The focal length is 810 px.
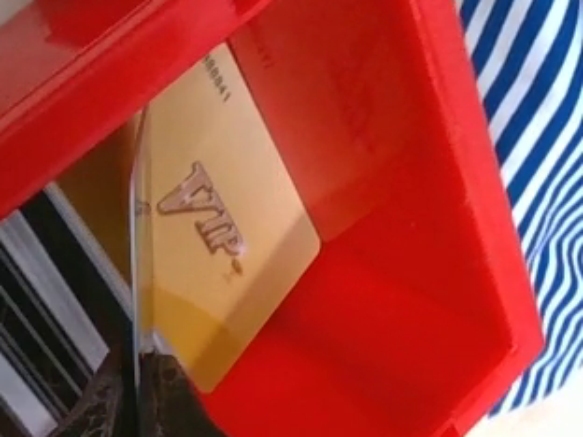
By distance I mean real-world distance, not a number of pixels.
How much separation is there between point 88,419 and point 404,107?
8.4 cm

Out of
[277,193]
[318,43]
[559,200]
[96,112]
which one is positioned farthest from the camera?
[559,200]

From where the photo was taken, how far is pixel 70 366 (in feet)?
0.605

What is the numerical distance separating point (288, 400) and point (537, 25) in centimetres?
12.2

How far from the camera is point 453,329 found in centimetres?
19.0

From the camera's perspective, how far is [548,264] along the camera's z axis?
28.6cm

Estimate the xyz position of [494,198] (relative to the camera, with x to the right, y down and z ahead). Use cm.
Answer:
(3.8, -0.4, 16.3)

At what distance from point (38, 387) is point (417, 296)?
0.302 feet

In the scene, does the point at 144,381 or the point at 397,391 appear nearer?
the point at 144,381

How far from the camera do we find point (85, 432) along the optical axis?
0.097 m

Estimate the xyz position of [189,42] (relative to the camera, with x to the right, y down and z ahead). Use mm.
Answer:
(-14, -24, 109)

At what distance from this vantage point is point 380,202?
0.603ft

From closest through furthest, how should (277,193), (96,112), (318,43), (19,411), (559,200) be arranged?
(96,112), (318,43), (19,411), (277,193), (559,200)

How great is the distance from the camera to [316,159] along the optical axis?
19.3 centimetres

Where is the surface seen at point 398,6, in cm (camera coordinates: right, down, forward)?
(1.7, -3.4, 13.6)

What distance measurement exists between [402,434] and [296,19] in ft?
0.292

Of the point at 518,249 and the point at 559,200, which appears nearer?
the point at 518,249

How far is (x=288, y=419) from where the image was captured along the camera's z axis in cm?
19.0

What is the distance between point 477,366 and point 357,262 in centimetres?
4.2

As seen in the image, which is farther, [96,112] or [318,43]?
[318,43]

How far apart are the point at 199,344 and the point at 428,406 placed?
0.189 feet

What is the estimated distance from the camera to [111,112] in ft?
0.345

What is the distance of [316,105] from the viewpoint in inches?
6.96
